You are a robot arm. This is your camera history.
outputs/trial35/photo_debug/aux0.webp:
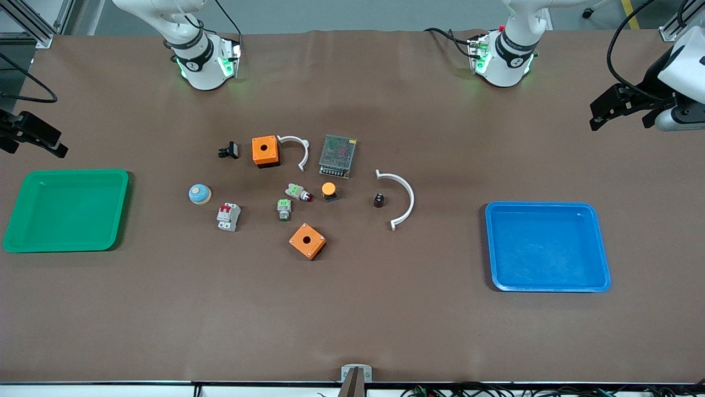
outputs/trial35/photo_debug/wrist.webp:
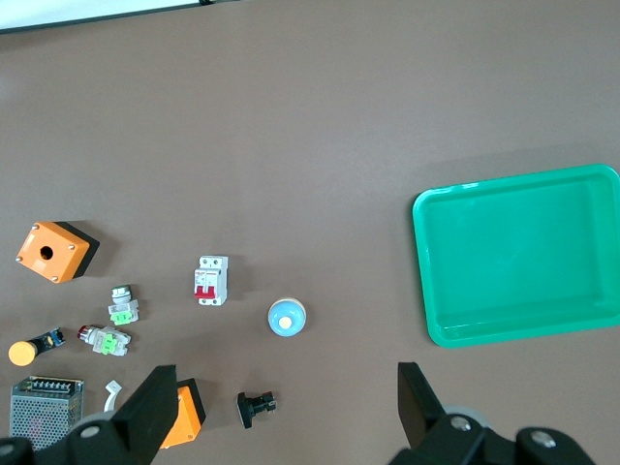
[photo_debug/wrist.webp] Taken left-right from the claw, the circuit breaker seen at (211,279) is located 0.14 m left.
